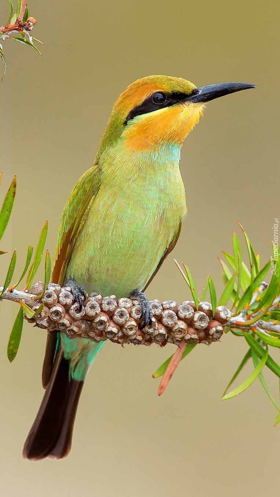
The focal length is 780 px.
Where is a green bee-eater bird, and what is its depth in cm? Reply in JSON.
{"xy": [119, 230], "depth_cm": 39.0}
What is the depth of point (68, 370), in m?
0.43
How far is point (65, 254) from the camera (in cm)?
40.2
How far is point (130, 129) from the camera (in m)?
0.41
